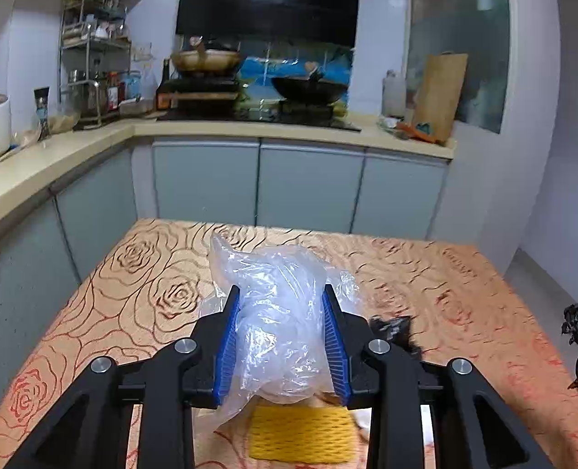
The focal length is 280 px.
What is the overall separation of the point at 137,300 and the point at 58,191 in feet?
1.22

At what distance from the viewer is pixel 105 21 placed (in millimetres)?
756

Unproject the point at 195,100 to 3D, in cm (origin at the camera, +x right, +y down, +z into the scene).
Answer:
(-36.4, -52.6, 97.1)

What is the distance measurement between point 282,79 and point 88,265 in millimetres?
902

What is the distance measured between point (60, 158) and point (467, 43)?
135.5cm

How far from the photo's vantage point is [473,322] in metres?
0.30

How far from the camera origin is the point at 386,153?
3.050 ft

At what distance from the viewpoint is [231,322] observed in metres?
0.09

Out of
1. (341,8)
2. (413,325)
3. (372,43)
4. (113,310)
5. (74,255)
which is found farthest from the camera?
(372,43)

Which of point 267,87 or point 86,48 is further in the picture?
point 267,87

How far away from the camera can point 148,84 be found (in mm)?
1067

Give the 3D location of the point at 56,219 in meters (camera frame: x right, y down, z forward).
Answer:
(-0.479, -0.027, 0.435)

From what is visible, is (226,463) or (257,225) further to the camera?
(257,225)

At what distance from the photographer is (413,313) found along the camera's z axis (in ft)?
1.04

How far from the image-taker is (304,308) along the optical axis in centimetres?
10.4

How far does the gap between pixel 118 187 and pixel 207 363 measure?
2.797 feet

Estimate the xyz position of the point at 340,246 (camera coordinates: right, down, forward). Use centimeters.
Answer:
(8.2, 1.9, 44.2)

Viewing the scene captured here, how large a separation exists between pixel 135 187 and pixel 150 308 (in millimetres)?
751

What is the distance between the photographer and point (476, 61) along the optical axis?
2.365 feet

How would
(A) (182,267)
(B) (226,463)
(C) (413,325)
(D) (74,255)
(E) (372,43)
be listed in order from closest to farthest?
(B) (226,463), (C) (413,325), (A) (182,267), (D) (74,255), (E) (372,43)

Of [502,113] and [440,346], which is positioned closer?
[440,346]

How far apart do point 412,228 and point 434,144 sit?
14.31 inches

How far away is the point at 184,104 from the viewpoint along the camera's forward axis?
1030mm
